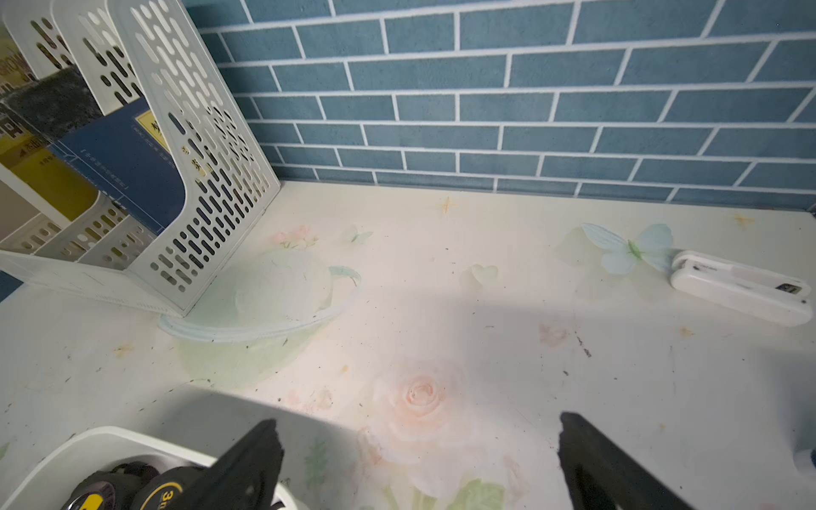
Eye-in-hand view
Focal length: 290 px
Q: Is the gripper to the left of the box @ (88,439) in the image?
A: no
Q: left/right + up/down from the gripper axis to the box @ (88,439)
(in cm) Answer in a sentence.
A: Shift 27.1 cm left and 13.9 cm down.
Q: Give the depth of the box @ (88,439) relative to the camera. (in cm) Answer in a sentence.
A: I'd estimate 23.7 cm.
